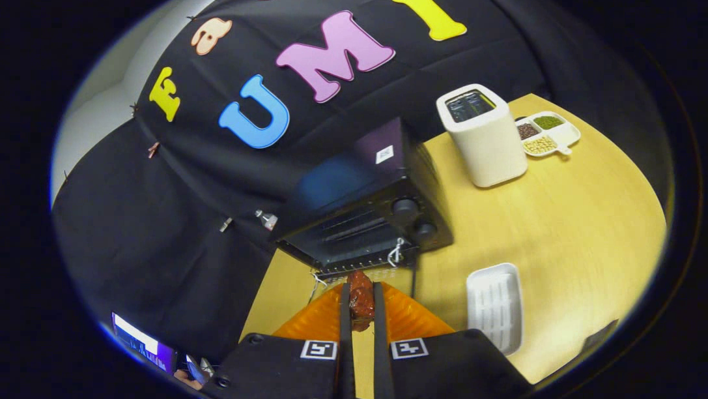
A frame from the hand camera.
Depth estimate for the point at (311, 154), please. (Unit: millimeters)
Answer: 883 millimeters
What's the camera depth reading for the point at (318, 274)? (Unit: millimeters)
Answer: 460 millimeters
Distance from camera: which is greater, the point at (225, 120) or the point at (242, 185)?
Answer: the point at (242, 185)
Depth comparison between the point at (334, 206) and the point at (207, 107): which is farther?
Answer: the point at (207, 107)
